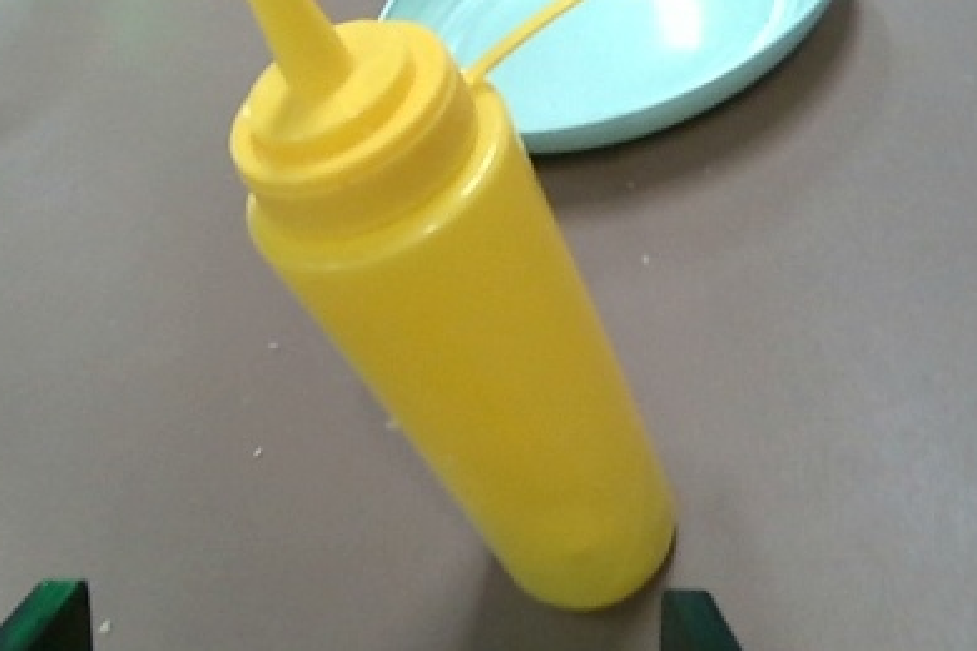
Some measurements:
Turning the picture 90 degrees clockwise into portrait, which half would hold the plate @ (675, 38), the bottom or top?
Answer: bottom
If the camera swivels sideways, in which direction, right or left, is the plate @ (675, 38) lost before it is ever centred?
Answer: left
